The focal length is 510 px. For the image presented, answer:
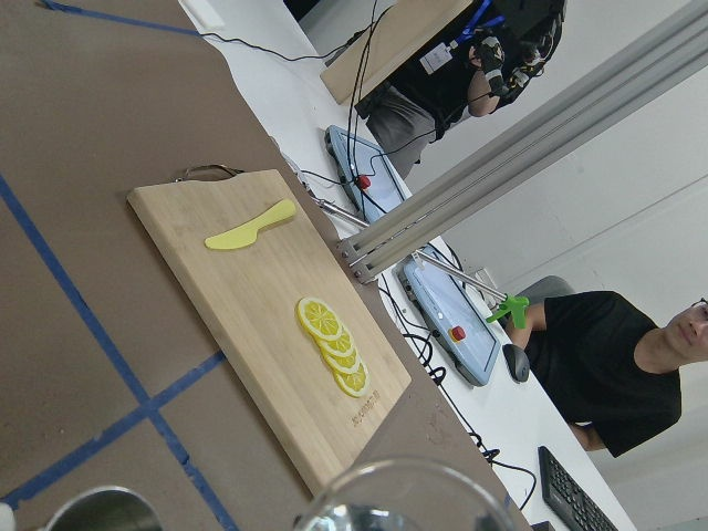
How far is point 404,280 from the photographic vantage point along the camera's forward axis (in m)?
1.057

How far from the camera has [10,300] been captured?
0.350 m

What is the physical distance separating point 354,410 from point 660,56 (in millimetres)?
477

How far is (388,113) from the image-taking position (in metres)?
1.575

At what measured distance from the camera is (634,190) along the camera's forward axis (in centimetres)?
226.3

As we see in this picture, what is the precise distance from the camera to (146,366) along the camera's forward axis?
0.403m

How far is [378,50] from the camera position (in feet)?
4.085

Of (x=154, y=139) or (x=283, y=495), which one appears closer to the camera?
(x=283, y=495)

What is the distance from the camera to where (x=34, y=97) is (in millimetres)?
455

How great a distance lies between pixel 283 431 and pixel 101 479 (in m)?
0.162

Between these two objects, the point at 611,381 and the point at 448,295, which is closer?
the point at 448,295

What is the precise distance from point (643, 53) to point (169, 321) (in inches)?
20.80

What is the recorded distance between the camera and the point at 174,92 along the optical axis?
61.7 centimetres

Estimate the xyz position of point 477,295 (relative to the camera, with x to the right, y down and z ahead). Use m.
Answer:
(0.326, 0.086, 1.366)

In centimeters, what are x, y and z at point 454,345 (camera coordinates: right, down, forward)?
(19.9, 16.5, 103.3)

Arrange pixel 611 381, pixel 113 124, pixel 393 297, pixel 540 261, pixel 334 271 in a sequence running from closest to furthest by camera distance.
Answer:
pixel 113 124 < pixel 334 271 < pixel 393 297 < pixel 611 381 < pixel 540 261

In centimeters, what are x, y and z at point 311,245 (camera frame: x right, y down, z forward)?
(-5.5, -2.4, 64.1)

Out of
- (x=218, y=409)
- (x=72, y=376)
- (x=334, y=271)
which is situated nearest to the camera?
(x=72, y=376)

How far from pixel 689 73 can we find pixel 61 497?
2.107 feet

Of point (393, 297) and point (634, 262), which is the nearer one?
point (393, 297)

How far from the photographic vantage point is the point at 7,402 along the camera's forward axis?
0.317 meters

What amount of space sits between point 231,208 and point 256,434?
24.0 centimetres

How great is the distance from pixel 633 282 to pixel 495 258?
633mm
